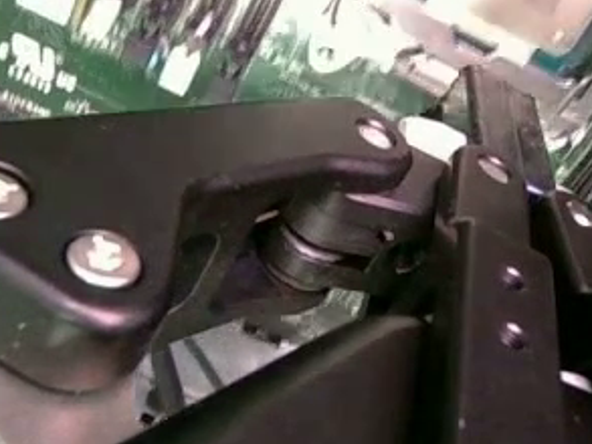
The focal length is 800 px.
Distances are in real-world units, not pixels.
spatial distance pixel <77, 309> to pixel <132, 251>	1 cm
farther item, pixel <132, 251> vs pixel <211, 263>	Pixel <211, 263>
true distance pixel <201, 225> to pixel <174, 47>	10 cm
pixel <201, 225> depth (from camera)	10 cm
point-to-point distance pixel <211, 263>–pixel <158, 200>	2 cm
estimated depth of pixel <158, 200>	9 cm
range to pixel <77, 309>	7 cm
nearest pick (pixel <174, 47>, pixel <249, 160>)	Pixel <249, 160>
